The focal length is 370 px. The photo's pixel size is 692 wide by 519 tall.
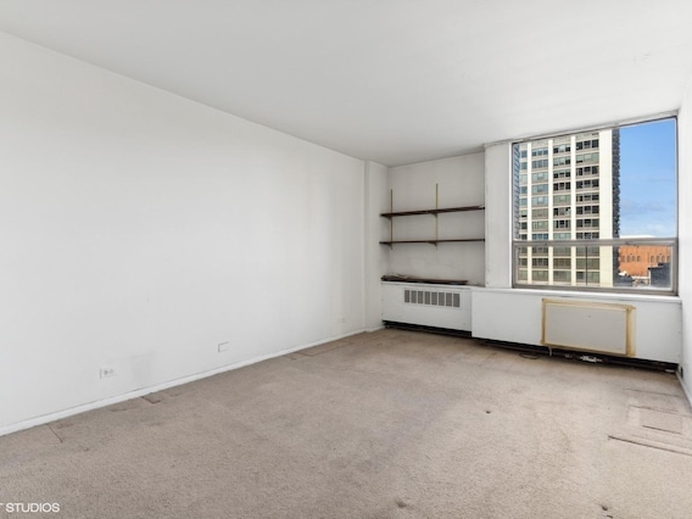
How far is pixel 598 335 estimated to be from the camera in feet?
13.8

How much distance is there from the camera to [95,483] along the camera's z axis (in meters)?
2.04

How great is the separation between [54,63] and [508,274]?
5.20 m

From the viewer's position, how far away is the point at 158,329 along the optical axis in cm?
344

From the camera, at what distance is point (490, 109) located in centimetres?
389

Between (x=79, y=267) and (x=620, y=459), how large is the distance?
3.98 metres

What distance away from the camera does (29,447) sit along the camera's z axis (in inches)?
95.0

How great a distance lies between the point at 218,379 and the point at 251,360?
1.87 ft

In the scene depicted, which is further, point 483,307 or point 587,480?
point 483,307

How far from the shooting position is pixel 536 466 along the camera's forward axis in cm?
219

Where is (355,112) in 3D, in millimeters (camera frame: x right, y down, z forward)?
(98, -1575, 3997)

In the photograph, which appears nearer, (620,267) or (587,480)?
(587,480)

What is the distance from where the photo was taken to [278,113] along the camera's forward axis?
403 centimetres

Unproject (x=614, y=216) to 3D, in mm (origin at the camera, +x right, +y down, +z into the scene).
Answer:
(3186, -514, 4401)

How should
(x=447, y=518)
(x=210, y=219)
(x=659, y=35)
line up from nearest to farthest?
(x=447, y=518) → (x=659, y=35) → (x=210, y=219)

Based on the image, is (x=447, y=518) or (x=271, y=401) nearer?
(x=447, y=518)

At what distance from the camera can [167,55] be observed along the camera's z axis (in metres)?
2.87

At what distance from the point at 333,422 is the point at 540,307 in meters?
3.21

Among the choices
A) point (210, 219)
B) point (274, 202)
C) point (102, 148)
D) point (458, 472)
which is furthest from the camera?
point (274, 202)

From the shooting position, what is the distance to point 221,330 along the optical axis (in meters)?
3.95

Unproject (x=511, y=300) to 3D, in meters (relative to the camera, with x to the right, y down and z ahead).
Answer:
(2.17, 0.53, 4.88)

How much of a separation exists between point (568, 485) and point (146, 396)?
320cm

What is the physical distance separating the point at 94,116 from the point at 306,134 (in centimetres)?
233
